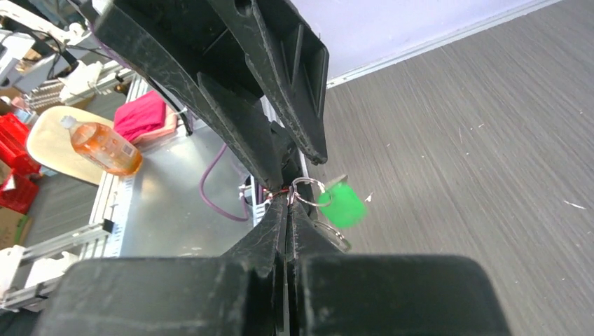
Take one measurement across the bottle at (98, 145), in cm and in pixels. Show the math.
True span: about 9.5 cm
Edges: (89, 160), (110, 128)
Apparent span = sqrt((110 - 89)^2 + (160 - 128)^2) = 38 px
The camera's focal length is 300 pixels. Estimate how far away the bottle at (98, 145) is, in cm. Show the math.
Depth = focal length * true span / apparent span = 300 * 9.5 / 38 = 75.0 cm
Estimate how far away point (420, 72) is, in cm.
66.9
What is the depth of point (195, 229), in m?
0.648
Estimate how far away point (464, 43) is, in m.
0.670
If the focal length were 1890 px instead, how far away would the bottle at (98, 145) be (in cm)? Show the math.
Depth = focal length * true span / apparent span = 1890 * 9.5 / 38 = 472.5 cm
